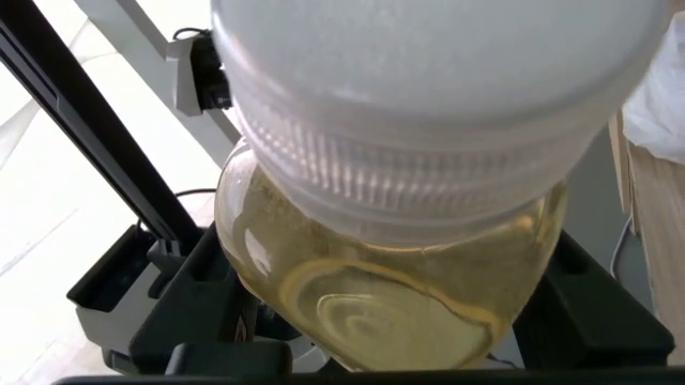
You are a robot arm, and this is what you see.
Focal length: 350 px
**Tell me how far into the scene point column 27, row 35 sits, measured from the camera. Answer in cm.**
Point column 27, row 35 sits 22.2 cm from the camera.

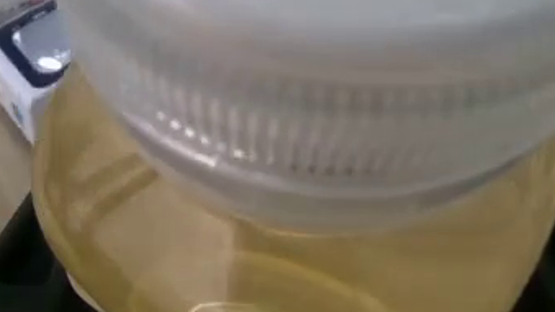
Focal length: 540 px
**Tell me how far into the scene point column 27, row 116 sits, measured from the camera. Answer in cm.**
Point column 27, row 116 sits 39.3 cm from the camera.

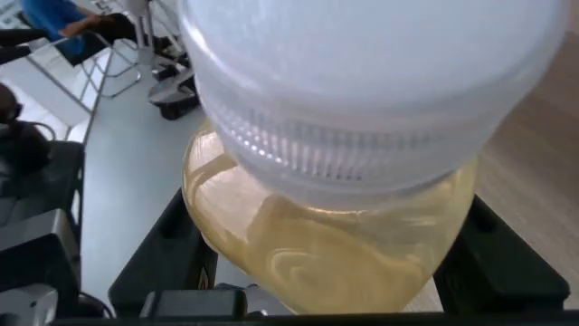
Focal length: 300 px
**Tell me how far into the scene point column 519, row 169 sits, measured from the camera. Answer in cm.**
Point column 519, row 169 sits 32.0 cm from the camera.

